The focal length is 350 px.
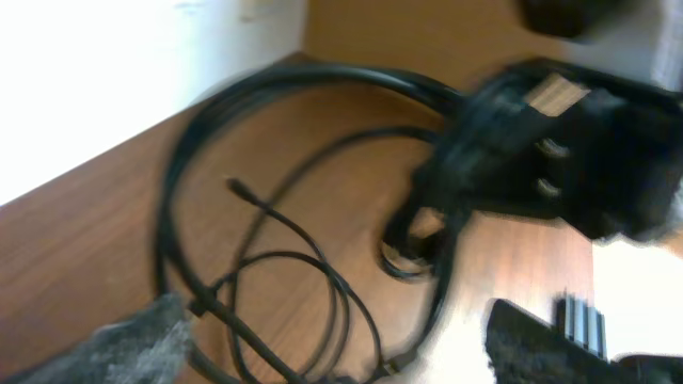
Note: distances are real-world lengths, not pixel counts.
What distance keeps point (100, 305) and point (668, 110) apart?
520 mm

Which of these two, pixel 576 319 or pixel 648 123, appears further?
pixel 576 319

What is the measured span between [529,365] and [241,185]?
1.788 ft

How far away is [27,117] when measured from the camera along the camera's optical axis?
0.438 metres

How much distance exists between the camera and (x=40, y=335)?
14.65 inches

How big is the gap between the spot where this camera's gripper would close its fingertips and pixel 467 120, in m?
0.122

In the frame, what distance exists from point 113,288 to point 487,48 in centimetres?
78.3

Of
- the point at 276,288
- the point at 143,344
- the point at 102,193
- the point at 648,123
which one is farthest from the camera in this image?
the point at 102,193

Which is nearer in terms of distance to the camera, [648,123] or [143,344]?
[143,344]

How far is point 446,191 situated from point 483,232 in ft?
1.631

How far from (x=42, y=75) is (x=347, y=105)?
546 millimetres

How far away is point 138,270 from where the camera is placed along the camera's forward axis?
44.2 centimetres

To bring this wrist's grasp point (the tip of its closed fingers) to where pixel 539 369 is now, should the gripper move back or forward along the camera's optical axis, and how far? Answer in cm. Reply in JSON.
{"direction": "back", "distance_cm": 2.2}

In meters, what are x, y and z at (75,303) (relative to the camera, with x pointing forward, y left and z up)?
(0.401, 0.312, -0.129)

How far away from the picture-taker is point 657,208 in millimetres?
146

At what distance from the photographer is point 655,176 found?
0.468 ft

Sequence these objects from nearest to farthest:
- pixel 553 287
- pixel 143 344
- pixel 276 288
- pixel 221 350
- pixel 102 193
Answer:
pixel 143 344
pixel 221 350
pixel 276 288
pixel 102 193
pixel 553 287

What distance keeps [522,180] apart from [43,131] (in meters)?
0.578

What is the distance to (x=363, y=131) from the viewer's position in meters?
0.752

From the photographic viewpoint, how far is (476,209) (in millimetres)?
177

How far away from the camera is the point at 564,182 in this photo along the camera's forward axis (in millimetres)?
163

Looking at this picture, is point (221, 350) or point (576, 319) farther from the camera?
point (576, 319)

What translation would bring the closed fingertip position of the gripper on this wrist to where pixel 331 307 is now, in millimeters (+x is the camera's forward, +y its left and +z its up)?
(368, 13, -120)

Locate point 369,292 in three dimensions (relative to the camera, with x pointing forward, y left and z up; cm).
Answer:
(49.0, -3.9, -14.1)

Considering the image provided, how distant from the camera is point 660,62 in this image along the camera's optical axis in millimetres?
150

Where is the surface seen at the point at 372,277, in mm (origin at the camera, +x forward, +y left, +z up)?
(507, -45, -124)

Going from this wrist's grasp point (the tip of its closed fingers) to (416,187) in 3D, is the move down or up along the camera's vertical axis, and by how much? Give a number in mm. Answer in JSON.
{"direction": "up", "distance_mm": 37}
